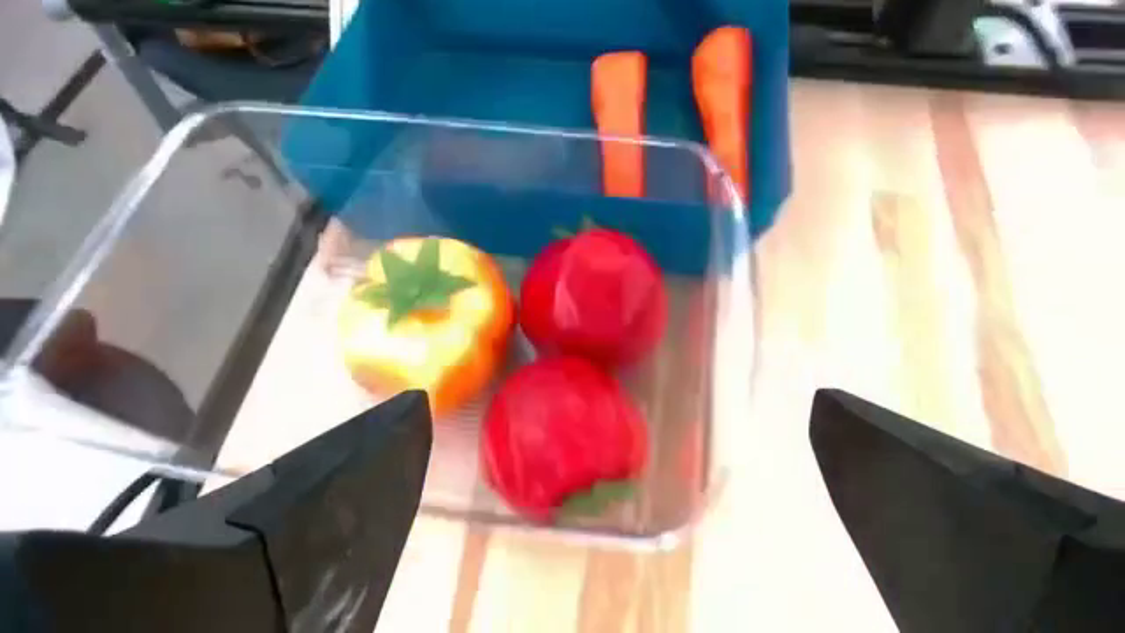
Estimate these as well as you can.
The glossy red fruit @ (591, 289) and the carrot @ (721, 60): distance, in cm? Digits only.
20.3

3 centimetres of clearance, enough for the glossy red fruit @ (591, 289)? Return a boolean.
False

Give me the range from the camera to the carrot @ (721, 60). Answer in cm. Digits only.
35.1

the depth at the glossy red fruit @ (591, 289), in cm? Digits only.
24.0

